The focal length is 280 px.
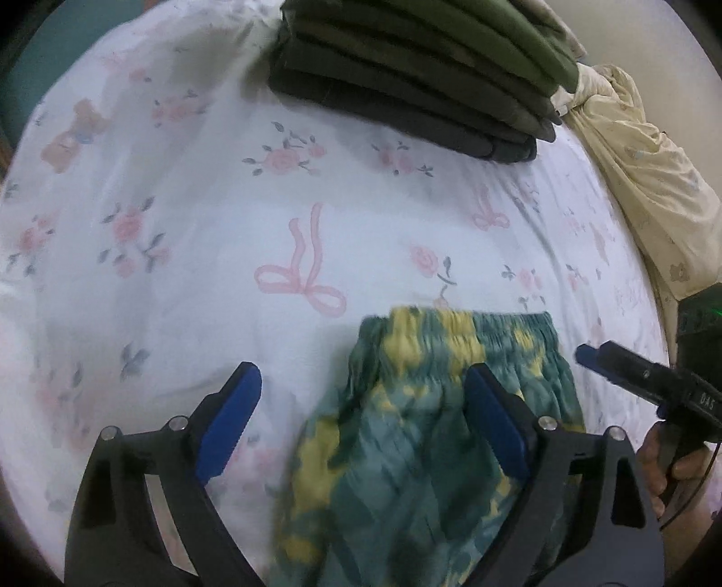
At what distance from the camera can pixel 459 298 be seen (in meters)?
0.176

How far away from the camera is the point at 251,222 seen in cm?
13.9

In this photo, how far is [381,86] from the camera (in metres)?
0.167

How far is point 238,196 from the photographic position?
0.140m

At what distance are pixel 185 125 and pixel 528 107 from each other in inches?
11.34

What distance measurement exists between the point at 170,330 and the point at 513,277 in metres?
0.237

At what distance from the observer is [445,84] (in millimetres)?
165

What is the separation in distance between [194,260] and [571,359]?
0.995ft

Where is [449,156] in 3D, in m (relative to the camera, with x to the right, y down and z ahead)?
(0.080, -0.124, 0.225)

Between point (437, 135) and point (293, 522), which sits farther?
point (437, 135)

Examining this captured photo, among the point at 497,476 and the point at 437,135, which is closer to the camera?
the point at 497,476

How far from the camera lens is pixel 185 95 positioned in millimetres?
138

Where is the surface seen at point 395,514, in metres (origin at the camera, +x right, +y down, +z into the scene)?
(0.013, 0.087, 0.082)

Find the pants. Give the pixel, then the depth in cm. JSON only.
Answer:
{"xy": [424, 433], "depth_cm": 9.9}

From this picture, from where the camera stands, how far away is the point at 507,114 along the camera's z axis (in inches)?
7.46

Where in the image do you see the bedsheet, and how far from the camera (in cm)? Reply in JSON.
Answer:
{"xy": [180, 252], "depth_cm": 12.0}

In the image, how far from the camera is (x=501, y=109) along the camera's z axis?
185 millimetres

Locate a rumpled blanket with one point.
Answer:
(650, 180)

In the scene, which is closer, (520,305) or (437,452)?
(437,452)

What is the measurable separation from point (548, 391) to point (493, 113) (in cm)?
22.6
